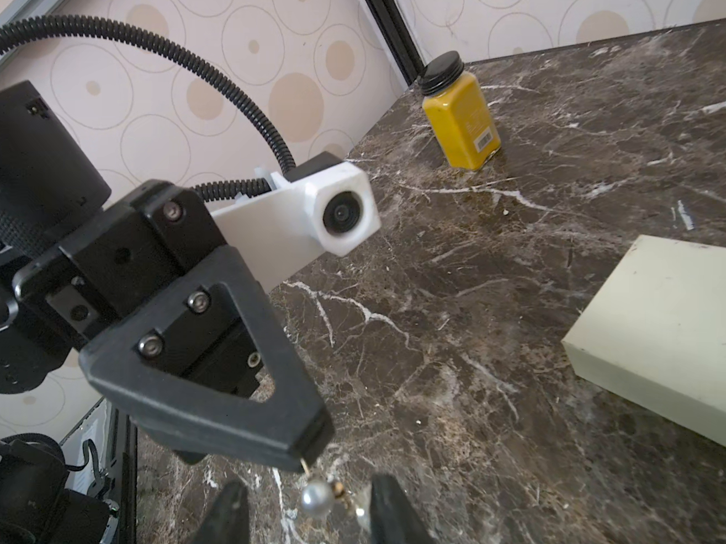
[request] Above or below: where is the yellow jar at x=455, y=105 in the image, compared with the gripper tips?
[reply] above
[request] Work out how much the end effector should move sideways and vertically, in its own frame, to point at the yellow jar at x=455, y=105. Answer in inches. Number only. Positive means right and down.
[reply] (+5.4, -2.9)
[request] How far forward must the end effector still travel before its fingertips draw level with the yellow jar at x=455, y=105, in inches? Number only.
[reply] 13.0
